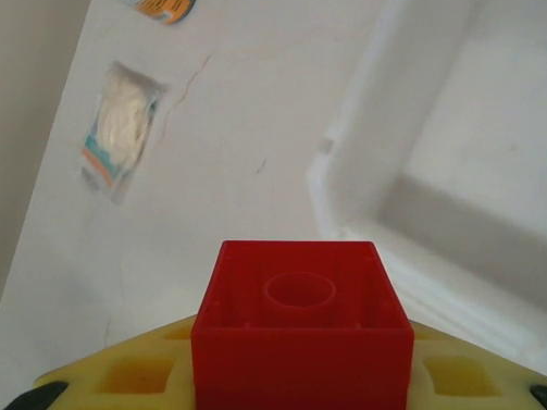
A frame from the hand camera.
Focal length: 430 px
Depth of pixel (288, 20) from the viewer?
11.7in.

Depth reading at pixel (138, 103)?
14.8in.

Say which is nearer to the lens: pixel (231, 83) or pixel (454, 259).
Pixel (454, 259).

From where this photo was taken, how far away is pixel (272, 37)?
12.0in.

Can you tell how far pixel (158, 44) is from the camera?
15.1in.

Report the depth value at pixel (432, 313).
7.9in.

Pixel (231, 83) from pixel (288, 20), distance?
2.5in.

